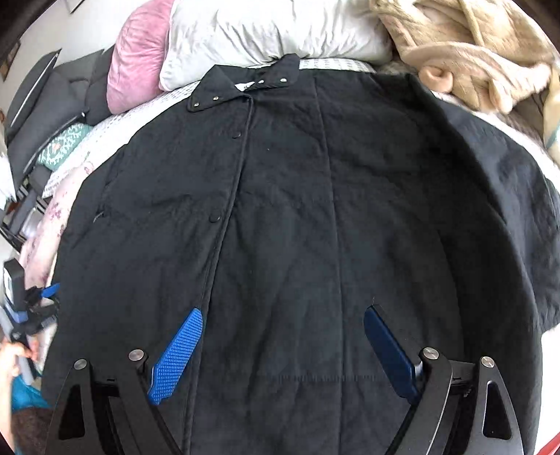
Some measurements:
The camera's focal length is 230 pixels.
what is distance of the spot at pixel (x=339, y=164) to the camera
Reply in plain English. It's roughly 25 cm from the lens.
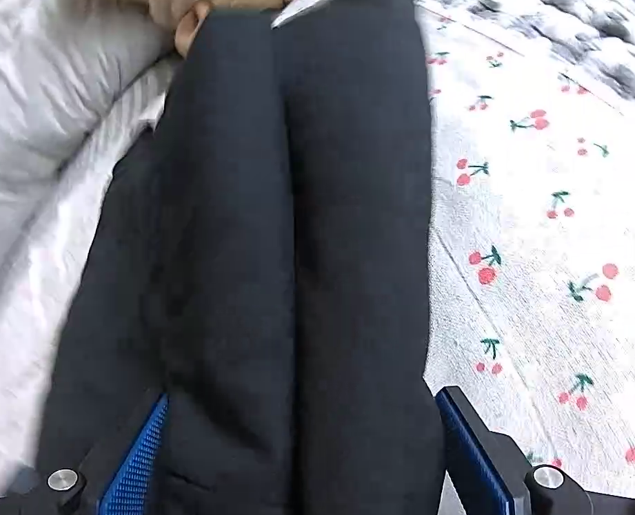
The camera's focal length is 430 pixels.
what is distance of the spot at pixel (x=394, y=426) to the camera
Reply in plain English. It's roughly 9 cm from the lens.
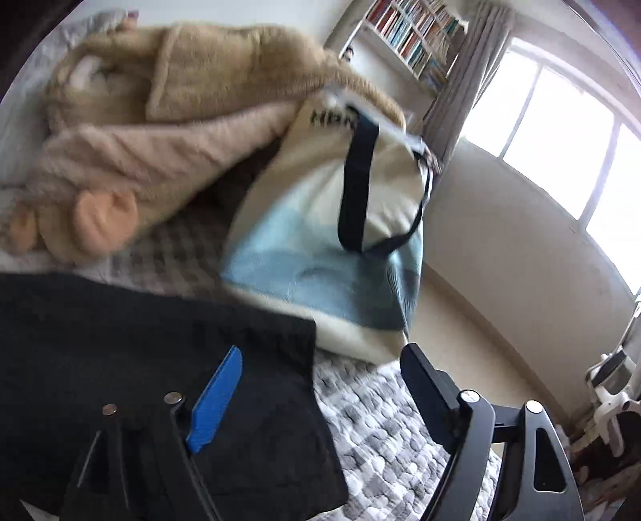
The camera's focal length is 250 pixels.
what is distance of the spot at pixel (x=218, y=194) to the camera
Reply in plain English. It's roughly 42 cm from the lens.
